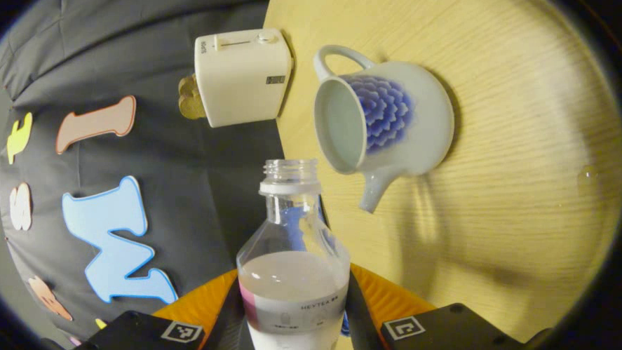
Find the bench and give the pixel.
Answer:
[512, 146]

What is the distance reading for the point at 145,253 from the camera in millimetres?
398

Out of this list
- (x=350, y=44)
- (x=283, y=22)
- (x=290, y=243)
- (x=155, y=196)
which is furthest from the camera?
(x=155, y=196)

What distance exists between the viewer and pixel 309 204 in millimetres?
111

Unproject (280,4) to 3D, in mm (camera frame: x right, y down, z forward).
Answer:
(-45, -364, 302)

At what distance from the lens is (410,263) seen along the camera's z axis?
0.169 meters

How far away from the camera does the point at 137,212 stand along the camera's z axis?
0.413 metres

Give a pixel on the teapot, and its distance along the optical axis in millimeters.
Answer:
(381, 121), 87 millimeters

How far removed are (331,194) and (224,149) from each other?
1.078 feet

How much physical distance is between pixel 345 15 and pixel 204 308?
276 mm

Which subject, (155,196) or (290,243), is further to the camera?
(155,196)

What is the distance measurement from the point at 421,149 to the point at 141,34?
893 mm

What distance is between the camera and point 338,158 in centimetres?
12.6

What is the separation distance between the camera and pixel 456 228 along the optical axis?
11.9cm

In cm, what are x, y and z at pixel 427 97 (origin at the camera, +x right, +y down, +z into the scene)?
(5.8, -4.2, 9.3)

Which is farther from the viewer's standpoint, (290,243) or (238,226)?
(238,226)

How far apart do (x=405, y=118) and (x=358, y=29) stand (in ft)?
0.434

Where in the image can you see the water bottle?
[293, 266]

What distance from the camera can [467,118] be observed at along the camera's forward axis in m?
0.097

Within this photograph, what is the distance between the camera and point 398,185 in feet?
0.570
